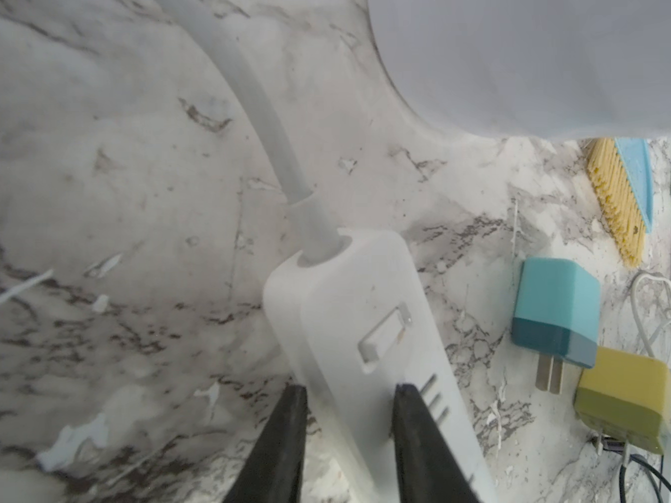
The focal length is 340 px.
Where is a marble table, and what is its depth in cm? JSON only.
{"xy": [67, 163], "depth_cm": 7.6}
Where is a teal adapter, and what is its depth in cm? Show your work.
Location: (556, 307)
Endpoints: (512, 323), (598, 328)
Size in the image = sqrt((598 - 512)^2 + (328 - 323)^2) = 86 px
Physical size ≈ 4.2 cm
Depth = focal length * physical size / size in the image = 340 * 4.2 / 86 = 16.6 cm
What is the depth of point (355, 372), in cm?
8.3
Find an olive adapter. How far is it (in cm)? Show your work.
Location: (622, 402)
Endpoints: (614, 438), (643, 356)
Size in the image = sqrt((643 - 614)^2 + (438 - 356)^2) = 87 px
Physical size ≈ 5.1 cm
Depth = focal length * physical size / size in the image = 340 * 5.1 / 87 = 19.9 cm
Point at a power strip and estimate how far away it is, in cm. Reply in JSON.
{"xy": [358, 297], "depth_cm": 8.4}
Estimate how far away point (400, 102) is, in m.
0.13
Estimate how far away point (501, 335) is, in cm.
17.2
